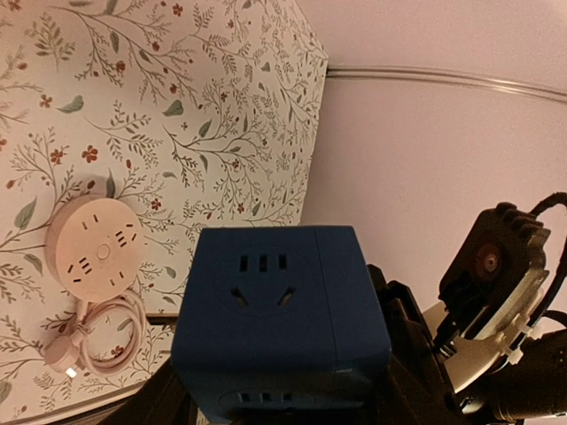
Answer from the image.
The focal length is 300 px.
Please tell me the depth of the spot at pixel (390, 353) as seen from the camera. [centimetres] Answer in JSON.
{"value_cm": 7.0}
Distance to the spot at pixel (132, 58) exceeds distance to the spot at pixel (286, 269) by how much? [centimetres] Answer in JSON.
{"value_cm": 16.7}
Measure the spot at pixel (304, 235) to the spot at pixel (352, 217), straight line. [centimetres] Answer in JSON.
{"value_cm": 65.5}
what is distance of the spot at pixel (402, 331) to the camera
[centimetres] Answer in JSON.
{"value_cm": 13.6}
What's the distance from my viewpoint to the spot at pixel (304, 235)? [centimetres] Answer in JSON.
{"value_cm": 10.8}
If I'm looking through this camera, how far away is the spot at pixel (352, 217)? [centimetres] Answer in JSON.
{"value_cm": 74.1}
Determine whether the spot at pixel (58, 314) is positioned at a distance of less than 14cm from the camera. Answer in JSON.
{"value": false}
